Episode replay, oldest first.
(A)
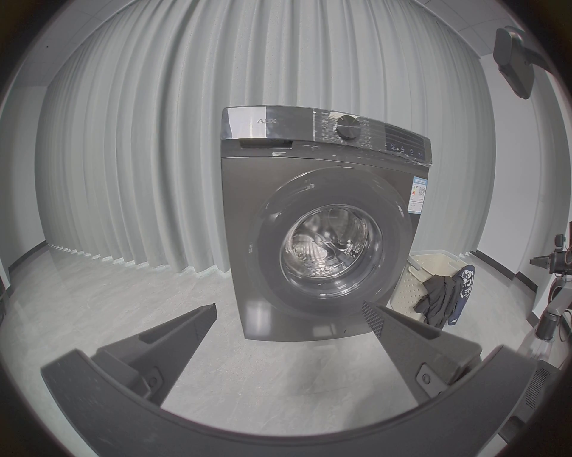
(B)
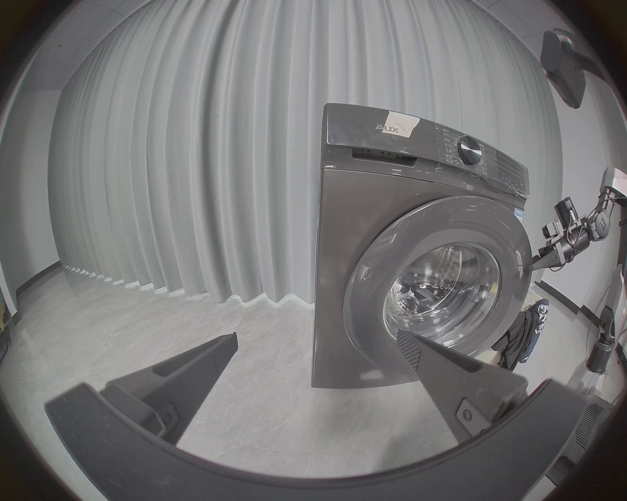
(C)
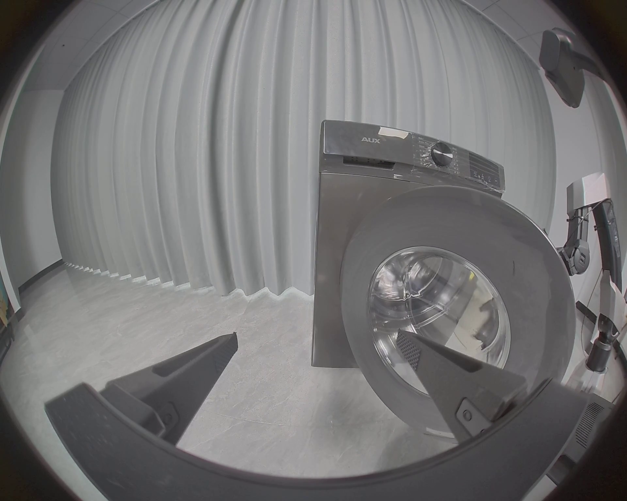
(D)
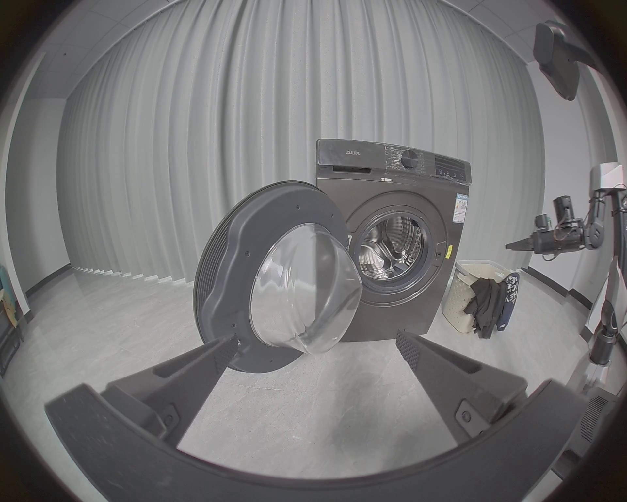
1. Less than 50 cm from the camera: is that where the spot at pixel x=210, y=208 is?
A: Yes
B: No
B: No
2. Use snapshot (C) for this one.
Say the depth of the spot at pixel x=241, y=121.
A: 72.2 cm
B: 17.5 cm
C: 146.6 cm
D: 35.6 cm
A: 72.2 cm
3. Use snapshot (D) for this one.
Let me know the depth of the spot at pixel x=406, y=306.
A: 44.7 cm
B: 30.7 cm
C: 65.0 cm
C: 65.0 cm
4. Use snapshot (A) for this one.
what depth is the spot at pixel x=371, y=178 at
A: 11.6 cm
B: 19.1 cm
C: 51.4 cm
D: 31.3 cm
D: 31.3 cm
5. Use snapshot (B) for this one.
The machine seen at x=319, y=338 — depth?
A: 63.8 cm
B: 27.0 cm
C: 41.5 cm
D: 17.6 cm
C: 41.5 cm
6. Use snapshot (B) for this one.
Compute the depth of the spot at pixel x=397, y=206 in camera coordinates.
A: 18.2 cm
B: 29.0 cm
B: 29.0 cm
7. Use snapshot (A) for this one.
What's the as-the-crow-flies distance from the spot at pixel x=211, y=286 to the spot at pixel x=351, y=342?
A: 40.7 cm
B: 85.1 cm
B: 85.1 cm
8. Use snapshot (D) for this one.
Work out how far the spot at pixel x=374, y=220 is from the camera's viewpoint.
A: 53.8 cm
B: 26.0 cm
A: 53.8 cm
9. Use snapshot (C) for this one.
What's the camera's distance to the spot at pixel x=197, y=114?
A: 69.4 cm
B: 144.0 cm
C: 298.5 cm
A: 69.4 cm
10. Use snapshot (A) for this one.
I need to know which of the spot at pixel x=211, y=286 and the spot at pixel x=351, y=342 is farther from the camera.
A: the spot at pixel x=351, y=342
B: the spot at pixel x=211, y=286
B: the spot at pixel x=211, y=286
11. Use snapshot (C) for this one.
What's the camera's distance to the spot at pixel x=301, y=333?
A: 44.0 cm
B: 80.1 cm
B: 80.1 cm
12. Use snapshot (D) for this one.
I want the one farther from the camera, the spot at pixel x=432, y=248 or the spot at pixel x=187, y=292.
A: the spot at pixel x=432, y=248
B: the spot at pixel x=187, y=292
B: the spot at pixel x=187, y=292
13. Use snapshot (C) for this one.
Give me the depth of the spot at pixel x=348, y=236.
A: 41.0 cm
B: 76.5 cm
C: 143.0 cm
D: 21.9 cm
A: 41.0 cm
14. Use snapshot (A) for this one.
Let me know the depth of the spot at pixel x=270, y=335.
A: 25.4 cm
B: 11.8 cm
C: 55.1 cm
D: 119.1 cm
C: 55.1 cm
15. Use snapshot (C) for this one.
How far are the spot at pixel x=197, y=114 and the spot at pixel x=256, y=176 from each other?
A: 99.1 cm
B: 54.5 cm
B: 54.5 cm
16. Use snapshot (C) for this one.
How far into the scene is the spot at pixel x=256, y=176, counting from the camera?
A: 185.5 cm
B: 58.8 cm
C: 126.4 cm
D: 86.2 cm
D: 86.2 cm
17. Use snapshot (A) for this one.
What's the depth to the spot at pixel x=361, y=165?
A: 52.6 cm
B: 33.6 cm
B: 33.6 cm
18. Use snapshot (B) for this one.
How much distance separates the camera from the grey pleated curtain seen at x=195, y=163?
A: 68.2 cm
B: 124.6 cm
A: 68.2 cm
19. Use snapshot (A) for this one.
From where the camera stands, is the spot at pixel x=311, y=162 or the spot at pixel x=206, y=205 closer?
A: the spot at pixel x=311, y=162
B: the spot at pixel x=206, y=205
A: the spot at pixel x=311, y=162
